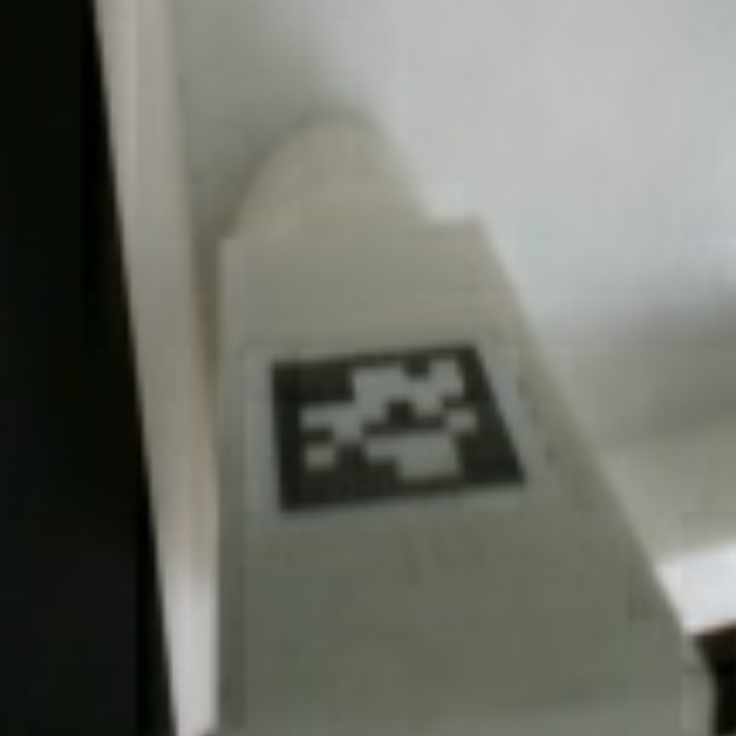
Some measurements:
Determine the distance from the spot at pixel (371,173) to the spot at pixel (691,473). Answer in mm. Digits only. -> 57
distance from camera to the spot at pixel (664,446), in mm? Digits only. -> 169
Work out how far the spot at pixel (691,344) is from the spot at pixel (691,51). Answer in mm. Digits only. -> 26
